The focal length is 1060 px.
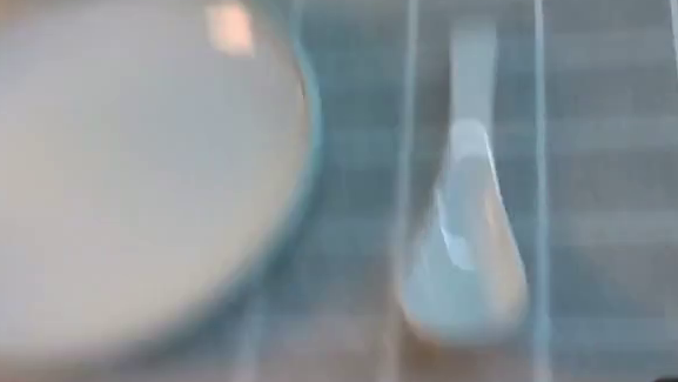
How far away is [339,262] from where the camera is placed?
0.346m

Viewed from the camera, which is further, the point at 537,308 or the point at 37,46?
the point at 37,46

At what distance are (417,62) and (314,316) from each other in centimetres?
9.7

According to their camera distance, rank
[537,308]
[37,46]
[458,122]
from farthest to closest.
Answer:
[37,46]
[458,122]
[537,308]

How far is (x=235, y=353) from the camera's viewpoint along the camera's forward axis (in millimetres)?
339

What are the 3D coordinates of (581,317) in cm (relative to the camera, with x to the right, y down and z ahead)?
(7.4, 3.9, 32.6)

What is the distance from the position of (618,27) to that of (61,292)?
0.681 feet

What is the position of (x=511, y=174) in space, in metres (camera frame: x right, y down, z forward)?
(0.056, -0.005, 0.349)

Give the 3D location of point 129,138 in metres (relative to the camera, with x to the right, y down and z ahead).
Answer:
(-0.073, -0.018, 0.370)

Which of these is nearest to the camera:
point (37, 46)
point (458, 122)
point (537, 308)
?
point (537, 308)

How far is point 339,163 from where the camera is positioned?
36.1 cm

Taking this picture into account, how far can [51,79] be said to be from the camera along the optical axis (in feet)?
1.272

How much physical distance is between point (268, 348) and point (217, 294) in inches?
1.01

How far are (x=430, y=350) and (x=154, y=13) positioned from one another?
16.3cm

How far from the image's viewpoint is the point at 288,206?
351 mm

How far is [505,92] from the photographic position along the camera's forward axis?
361 mm

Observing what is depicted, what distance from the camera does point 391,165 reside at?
35.7 centimetres

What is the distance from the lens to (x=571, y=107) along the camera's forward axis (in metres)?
0.355

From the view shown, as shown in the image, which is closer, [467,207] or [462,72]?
[467,207]

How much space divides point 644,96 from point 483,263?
8.1cm

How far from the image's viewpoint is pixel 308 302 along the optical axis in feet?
1.121

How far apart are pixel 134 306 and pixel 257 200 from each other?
0.053 m

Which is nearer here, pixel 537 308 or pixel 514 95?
pixel 537 308
